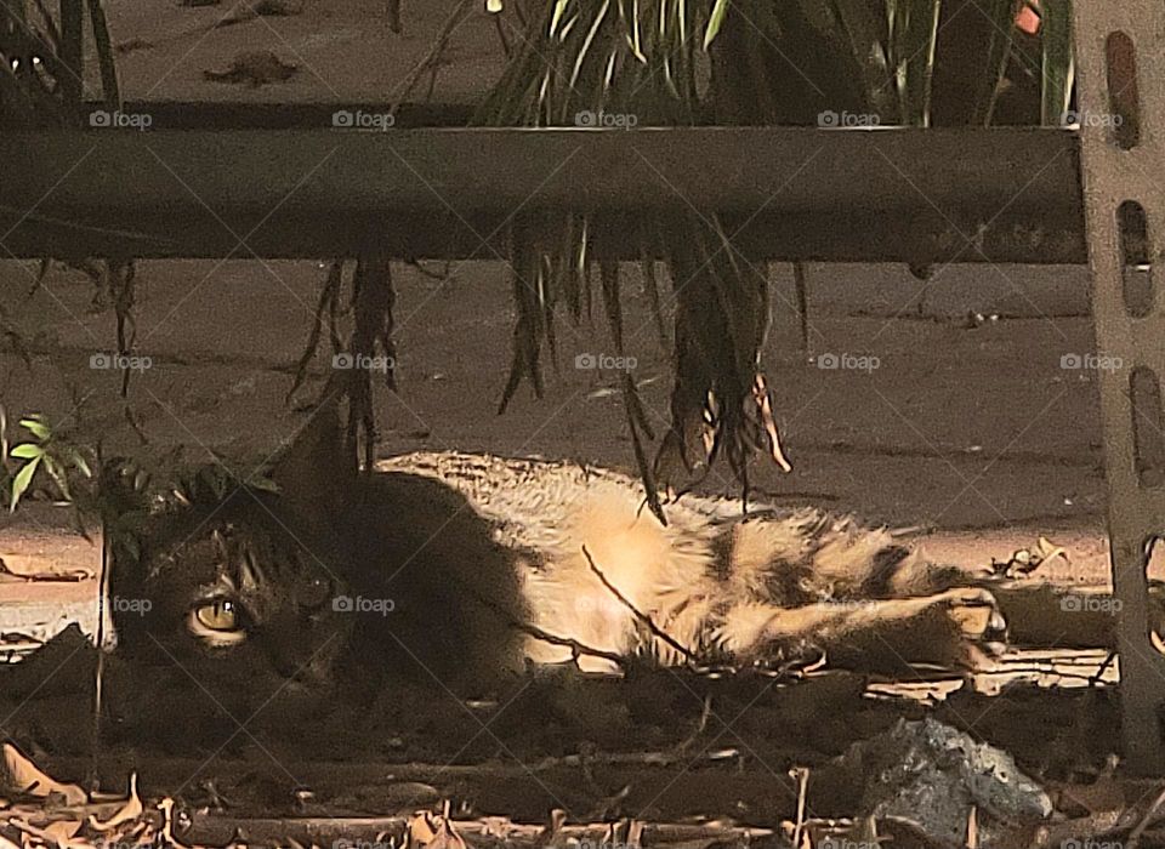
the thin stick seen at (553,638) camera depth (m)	1.02
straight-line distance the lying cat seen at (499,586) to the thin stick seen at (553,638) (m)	0.03
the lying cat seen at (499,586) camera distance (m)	1.03
